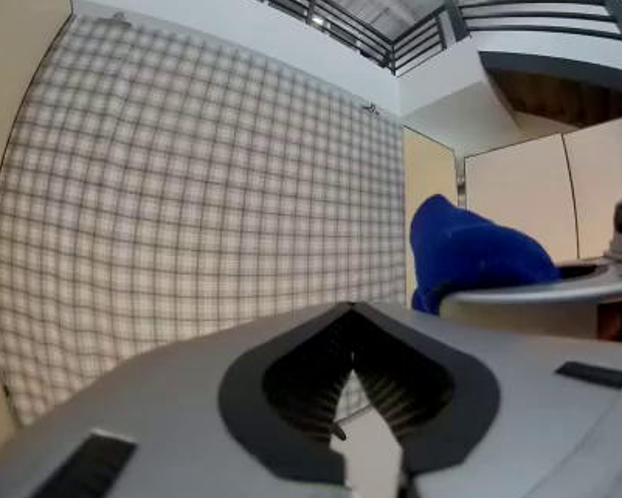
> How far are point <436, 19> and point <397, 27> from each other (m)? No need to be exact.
0.91 m.
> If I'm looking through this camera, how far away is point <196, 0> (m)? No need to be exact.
1.03 m.
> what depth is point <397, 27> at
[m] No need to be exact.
2.16 m.
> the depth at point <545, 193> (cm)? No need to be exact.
108 cm.
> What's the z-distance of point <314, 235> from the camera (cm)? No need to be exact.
98 cm.
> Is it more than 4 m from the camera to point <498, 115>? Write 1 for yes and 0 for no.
0
